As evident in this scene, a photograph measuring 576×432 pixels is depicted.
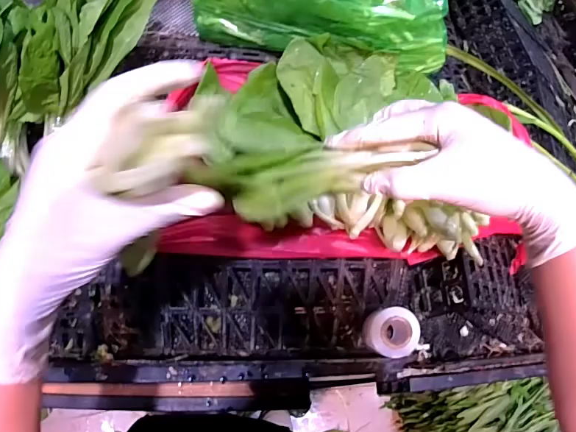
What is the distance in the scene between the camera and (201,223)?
0.486m

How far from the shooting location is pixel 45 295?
203 millimetres

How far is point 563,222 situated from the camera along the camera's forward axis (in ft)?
0.752

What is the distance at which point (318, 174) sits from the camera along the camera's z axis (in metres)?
0.303

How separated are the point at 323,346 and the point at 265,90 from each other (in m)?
0.340

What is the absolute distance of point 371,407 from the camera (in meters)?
1.246

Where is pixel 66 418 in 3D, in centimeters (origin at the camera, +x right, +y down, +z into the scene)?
(-63.3, 53.2, 106.5)

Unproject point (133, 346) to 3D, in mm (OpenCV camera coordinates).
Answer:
(-188, 151, 507)

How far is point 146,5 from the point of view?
0.448 m

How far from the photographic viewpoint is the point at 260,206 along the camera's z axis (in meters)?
0.318

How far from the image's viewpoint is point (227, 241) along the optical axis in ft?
1.608

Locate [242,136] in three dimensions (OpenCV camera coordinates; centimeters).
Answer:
(-3.7, -6.5, 36.3)

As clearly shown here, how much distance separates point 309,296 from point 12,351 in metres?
0.384

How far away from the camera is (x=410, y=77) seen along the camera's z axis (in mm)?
586

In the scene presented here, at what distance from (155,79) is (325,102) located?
35.0 centimetres
